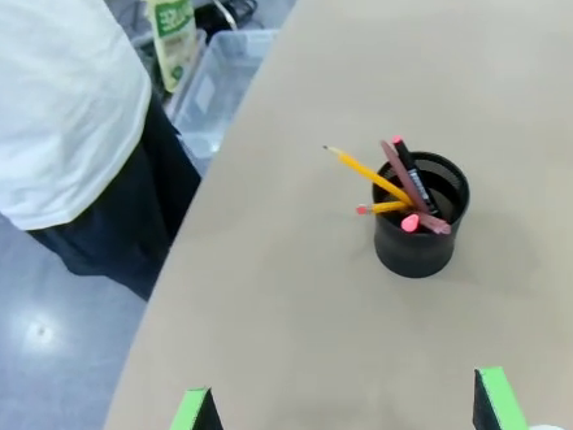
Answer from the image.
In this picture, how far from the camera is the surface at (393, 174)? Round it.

Maybe 41 centimetres.

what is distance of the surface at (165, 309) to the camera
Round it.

I'd estimate 48 centimetres.

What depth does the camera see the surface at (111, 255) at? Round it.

The depth is 82 centimetres.

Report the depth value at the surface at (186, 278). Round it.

About 49 centimetres from the camera.

